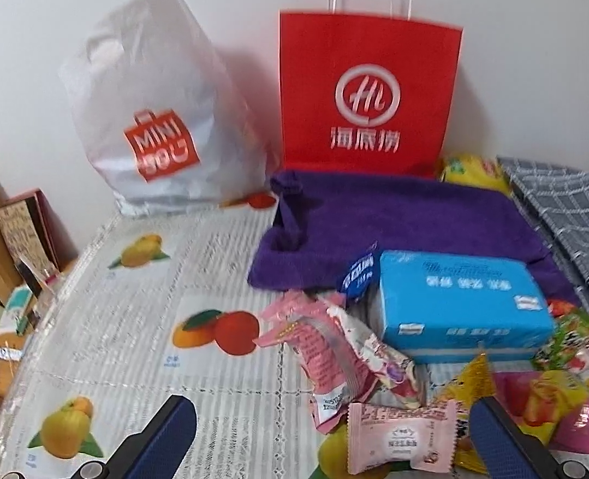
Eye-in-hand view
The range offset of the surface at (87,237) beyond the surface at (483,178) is 22.1 cm.
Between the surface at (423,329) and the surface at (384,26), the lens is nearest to the surface at (423,329).
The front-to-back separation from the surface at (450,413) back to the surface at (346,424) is 2.9 cm.
